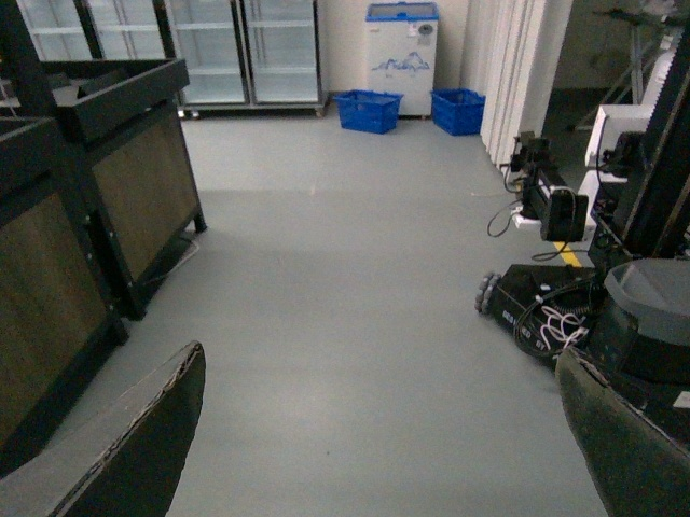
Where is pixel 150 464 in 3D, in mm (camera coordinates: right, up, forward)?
(-35, -36, 77)

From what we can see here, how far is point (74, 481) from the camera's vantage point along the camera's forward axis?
0.061 m

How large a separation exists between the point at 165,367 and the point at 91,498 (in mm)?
28

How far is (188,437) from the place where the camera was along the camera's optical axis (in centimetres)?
9.0

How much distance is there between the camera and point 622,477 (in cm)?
7.9

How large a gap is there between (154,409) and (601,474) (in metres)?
0.087

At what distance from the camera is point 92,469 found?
0.206ft

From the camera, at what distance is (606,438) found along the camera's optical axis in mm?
83

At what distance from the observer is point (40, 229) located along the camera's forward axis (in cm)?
99.7

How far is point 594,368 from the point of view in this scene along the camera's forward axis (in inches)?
3.43

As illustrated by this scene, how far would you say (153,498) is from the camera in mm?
79

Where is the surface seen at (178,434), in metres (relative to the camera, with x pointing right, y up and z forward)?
(-0.034, -0.034, 0.086)

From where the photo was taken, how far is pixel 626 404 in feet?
0.254

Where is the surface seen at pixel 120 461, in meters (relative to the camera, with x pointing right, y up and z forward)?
(-0.036, -0.032, 0.068)

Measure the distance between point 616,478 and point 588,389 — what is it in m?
0.017
